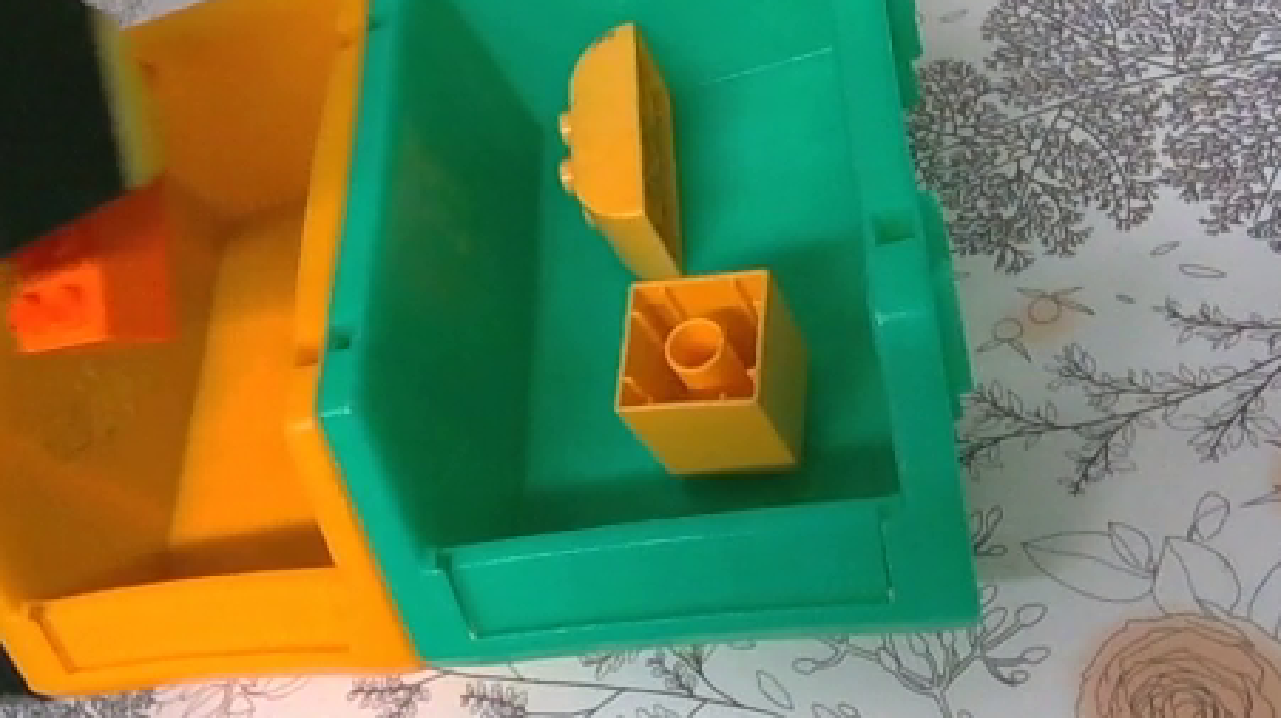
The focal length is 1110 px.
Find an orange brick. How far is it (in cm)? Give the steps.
Pixel: (97, 285)
Opposite edges: (18, 273), (170, 261)
Span in pixels = √((170 − 18)² + (273 − 261)²) = 152 px
True span ≈ 3.1 cm
Depth = focal length × true span ÷ span in pixels = 1110 × 3.1 ÷ 152 = 22.6 cm
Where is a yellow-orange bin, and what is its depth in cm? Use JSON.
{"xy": [134, 503], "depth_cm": 32.4}
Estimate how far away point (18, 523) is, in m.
0.287
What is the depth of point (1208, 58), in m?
0.261
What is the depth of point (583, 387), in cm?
29.2
